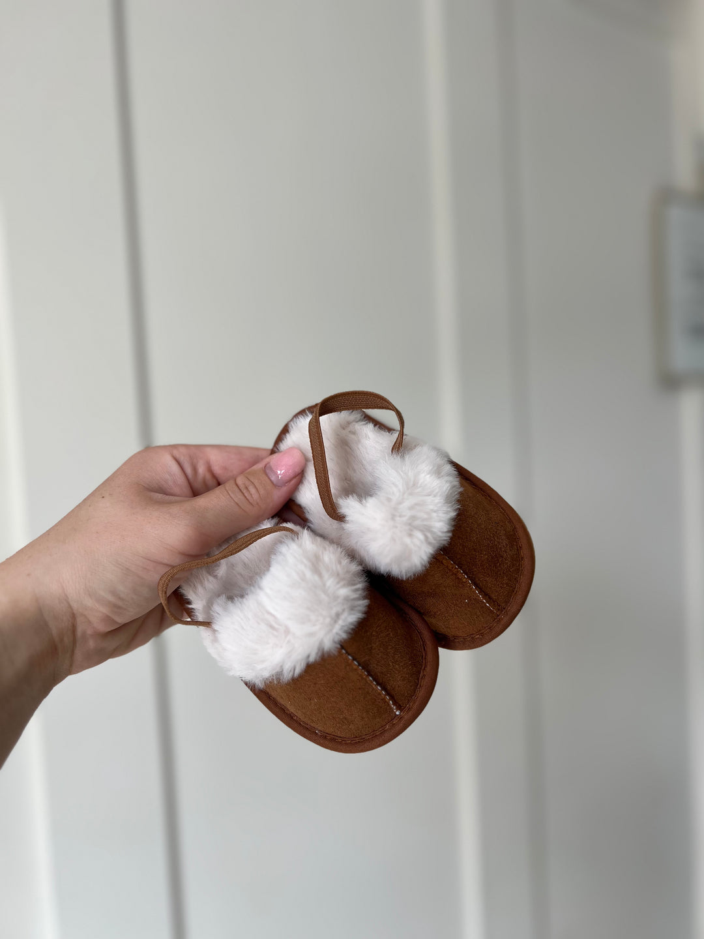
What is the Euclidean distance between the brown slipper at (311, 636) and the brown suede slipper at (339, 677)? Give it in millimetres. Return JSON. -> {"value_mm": 22}
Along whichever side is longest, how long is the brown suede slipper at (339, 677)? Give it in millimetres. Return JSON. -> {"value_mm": 105}
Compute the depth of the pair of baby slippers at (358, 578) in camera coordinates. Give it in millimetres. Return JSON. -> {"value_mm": 358}
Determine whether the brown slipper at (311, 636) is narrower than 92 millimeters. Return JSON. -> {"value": true}
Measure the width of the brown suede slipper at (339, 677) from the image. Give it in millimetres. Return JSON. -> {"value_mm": 60}
